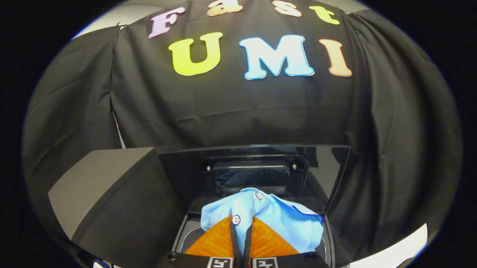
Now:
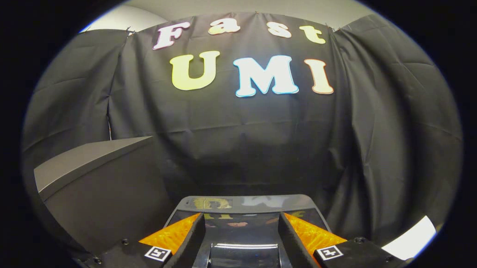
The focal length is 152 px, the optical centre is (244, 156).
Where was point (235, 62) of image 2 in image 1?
[240, 43]
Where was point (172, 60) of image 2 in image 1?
[170, 46]
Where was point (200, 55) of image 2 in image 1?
[201, 38]
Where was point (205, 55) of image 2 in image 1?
[206, 37]
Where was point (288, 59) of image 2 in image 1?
[301, 38]
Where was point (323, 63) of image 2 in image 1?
[339, 44]
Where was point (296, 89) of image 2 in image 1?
[311, 71]
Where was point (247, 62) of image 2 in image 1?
[255, 42]
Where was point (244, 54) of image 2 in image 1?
[251, 34]
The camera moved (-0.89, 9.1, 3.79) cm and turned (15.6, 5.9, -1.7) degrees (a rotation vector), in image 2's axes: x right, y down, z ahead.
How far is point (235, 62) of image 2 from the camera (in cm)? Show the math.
In image 1: (240, 43)
Lens distortion: too large to triangulate
Depth ≈ 62.6 cm
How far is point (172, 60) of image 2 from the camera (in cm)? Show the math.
In image 1: (170, 46)
Lens distortion: too large to triangulate
Depth ≈ 63.1 cm
